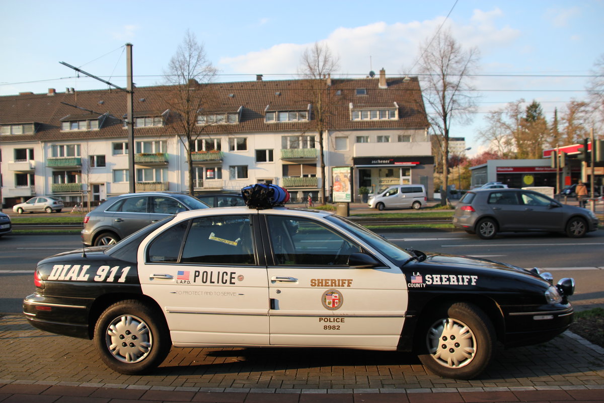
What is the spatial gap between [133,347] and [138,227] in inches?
283

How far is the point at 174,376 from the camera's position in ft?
13.3

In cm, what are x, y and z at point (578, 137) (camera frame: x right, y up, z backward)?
(3393, 787, -5378)

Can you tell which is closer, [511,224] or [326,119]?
[511,224]

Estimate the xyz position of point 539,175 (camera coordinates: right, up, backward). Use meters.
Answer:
(26.50, 2.89, -48.84)

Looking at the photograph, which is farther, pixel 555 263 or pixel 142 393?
pixel 555 263

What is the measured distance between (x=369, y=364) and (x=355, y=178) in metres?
41.5

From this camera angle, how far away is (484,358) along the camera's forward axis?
12.3ft

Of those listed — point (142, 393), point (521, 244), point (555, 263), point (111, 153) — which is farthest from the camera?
point (111, 153)

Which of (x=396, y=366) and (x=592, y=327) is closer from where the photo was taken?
(x=396, y=366)

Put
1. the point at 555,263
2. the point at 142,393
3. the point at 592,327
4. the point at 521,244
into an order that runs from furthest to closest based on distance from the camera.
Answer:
the point at 521,244 → the point at 555,263 → the point at 592,327 → the point at 142,393

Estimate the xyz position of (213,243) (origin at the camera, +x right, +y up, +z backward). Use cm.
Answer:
(-84, -40, -413)

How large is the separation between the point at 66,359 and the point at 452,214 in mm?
21662

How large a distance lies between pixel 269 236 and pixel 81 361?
7.74 ft

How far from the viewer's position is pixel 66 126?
5066 centimetres

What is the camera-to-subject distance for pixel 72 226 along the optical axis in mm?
20562

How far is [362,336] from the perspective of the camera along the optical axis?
385 cm

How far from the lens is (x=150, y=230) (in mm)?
4312

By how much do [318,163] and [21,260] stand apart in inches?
1496

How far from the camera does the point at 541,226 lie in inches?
541

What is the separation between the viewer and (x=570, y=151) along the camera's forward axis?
154 feet

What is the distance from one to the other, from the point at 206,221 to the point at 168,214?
6868mm

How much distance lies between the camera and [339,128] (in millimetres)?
46594
